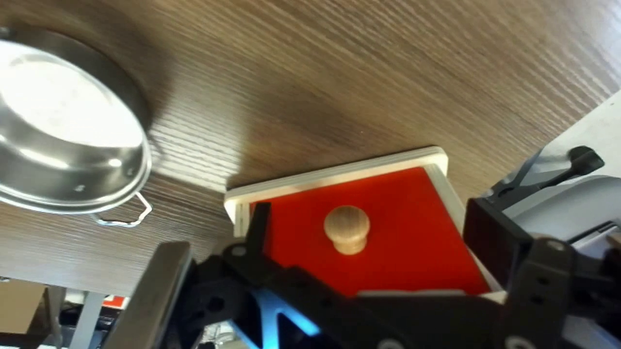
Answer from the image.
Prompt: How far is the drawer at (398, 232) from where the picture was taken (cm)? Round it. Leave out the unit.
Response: 19

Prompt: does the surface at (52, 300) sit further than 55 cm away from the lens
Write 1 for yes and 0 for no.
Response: 1

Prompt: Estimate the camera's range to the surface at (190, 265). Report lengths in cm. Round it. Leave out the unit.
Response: 11

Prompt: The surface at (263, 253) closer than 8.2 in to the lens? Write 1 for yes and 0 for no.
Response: 1

